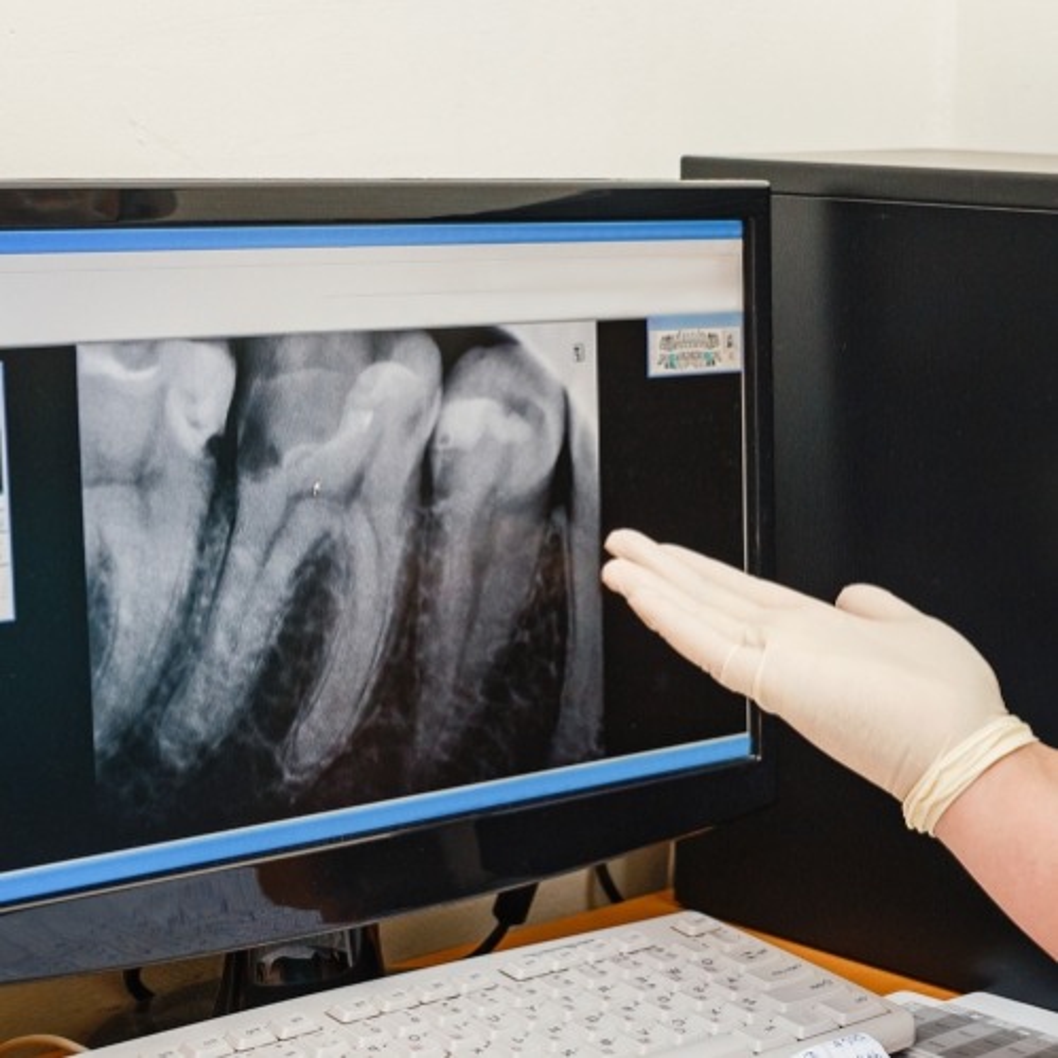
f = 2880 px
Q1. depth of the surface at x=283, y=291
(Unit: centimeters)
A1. 116.0

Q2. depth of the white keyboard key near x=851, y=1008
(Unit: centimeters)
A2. 122.7

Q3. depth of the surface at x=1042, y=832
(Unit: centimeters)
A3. 108.9

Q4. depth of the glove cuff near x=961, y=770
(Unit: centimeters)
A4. 110.7

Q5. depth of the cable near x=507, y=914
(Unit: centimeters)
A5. 138.8

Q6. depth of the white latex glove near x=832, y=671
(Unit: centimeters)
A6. 111.6

